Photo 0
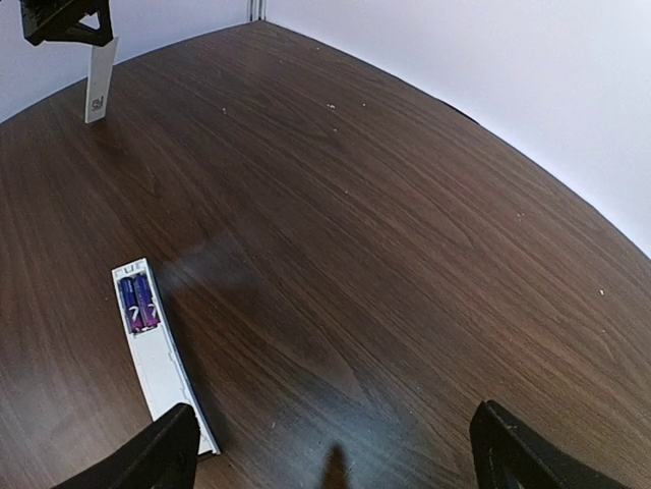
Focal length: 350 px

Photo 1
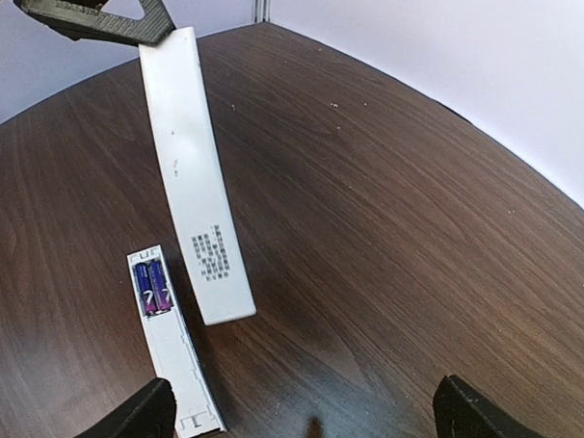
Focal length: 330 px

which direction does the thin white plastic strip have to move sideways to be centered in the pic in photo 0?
right
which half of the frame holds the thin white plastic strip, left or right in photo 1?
left
